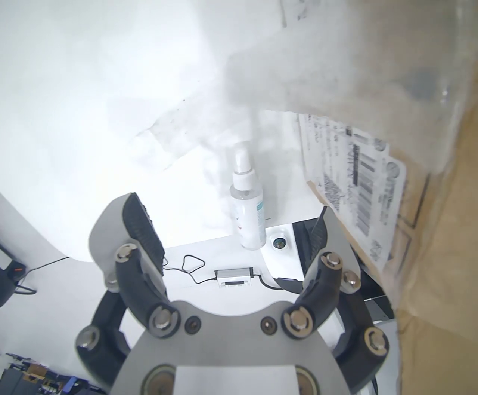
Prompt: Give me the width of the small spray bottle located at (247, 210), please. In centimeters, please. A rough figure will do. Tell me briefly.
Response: The real width of the small spray bottle located at (247, 210) is roughly 4 cm.

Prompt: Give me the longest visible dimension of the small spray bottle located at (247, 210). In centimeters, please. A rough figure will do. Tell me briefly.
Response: Tip to tip, the small spray bottle located at (247, 210) measures about 14 cm.

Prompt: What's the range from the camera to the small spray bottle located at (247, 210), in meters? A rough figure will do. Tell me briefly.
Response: The camera sees the small spray bottle located at (247, 210) at a depth of 0.21 m.

